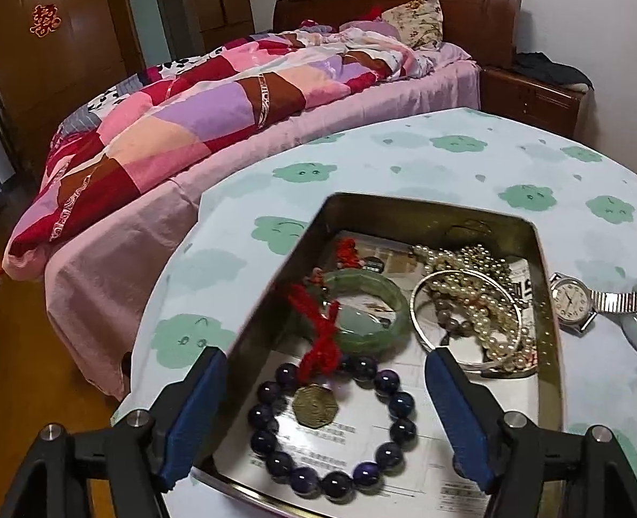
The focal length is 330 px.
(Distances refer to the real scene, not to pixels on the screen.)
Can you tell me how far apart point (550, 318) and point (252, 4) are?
3852mm

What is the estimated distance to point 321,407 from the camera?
157 millimetres

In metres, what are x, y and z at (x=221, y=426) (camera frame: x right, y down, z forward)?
(-0.048, 0.082, 0.142)

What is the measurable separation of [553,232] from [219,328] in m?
0.28

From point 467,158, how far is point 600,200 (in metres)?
0.17

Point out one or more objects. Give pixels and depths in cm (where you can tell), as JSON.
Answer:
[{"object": "dark purple bead bracelet", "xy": [332, 429]}, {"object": "open rectangular metal tin", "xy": [549, 324], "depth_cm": 13.5}]

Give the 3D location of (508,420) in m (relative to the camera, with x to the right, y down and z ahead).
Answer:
(0.048, 0.041, 0.066)

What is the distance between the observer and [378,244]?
247 mm

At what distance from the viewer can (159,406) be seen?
0.08m

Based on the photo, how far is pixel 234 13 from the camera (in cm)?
264.3

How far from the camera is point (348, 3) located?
68.78 inches

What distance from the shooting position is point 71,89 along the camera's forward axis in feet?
6.56

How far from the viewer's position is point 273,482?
0.12 m

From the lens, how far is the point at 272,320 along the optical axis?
17.9 cm

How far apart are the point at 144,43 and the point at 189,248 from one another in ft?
12.95

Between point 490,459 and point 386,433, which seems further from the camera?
point 386,433

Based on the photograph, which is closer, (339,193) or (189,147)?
(339,193)

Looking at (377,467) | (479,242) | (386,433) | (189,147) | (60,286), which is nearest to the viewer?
(377,467)
